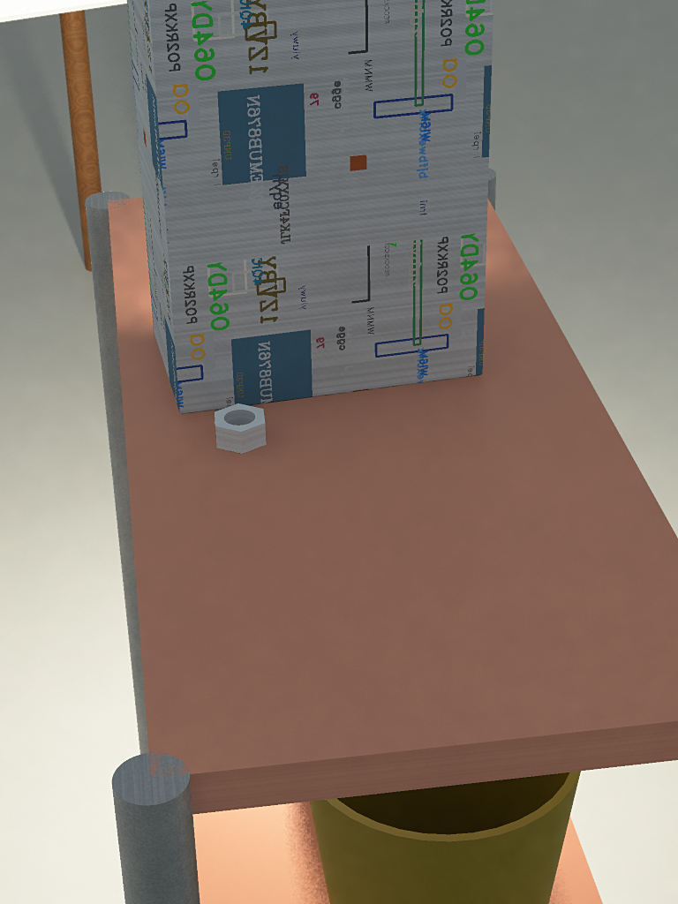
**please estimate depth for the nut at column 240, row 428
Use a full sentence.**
The camera's distance to the nut at column 240, row 428 comes out to 55.4cm.

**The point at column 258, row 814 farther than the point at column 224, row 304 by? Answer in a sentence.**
The range offset of the point at column 258, row 814 beyond the point at column 224, row 304 is 12.4cm.

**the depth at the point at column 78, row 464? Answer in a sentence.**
The point at column 78, row 464 has a depth from the camera of 166.8cm.

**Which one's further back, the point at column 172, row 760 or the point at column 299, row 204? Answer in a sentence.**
Between the point at column 299, row 204 and the point at column 172, row 760, the one that lies farther from the camera is the point at column 299, row 204.

